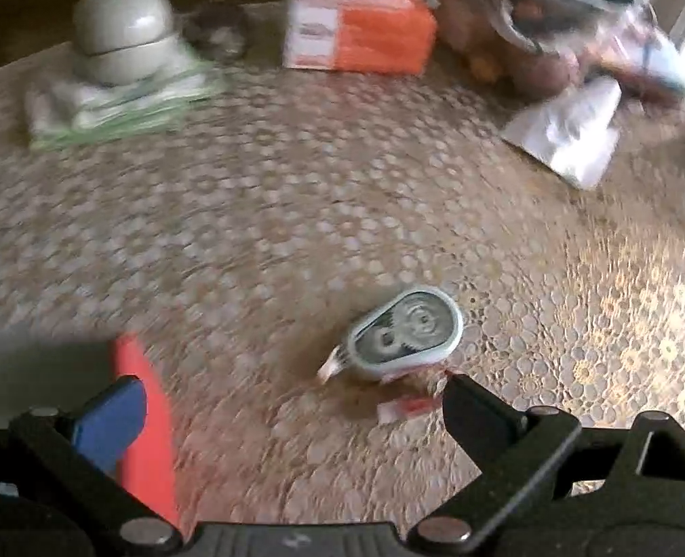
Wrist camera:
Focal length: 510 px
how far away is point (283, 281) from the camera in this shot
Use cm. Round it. 33 centimetres.
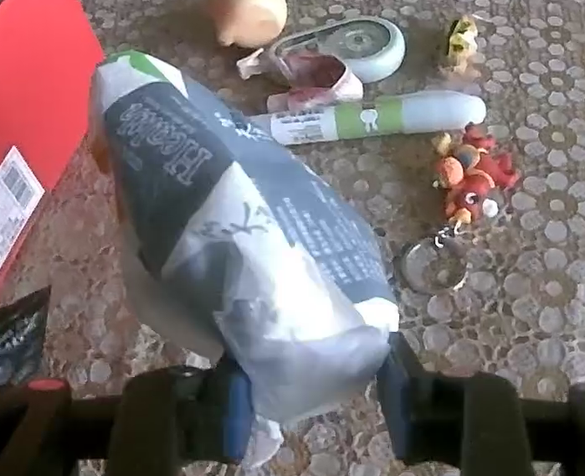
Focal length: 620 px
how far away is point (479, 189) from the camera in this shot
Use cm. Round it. 29 centimetres.
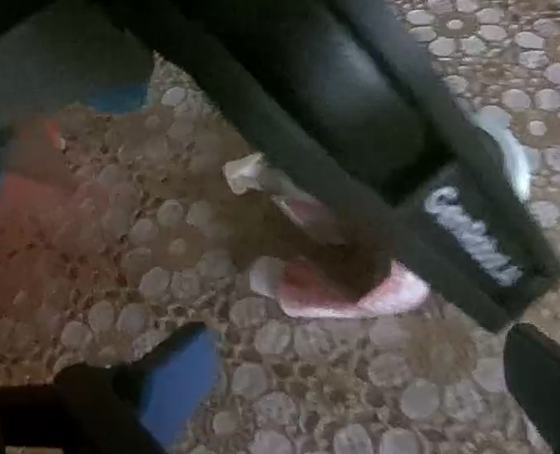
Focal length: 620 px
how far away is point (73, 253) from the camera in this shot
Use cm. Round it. 23 centimetres.
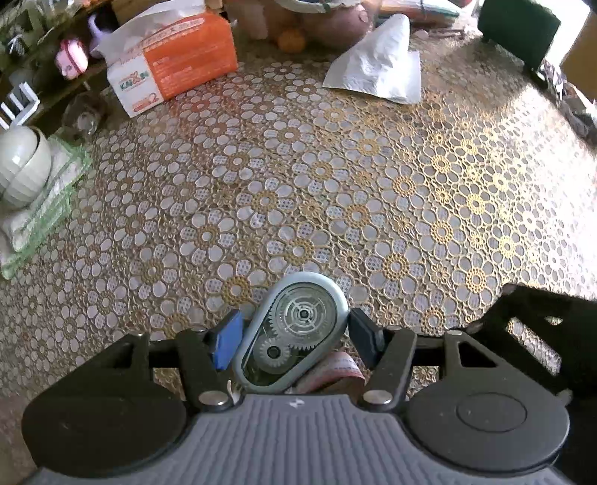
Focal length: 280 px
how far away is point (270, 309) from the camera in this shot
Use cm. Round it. 16 centimetres.
